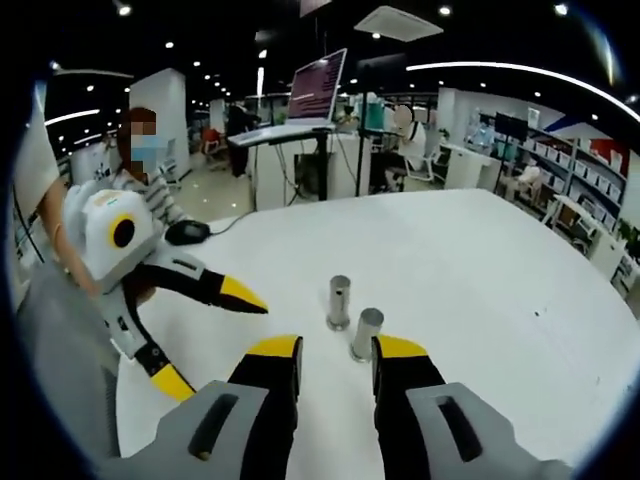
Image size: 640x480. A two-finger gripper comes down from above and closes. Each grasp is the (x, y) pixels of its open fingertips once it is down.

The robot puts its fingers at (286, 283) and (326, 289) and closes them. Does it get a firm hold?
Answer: No

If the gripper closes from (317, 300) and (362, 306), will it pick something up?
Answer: Yes

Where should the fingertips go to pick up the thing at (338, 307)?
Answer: [[319, 301], [359, 304]]

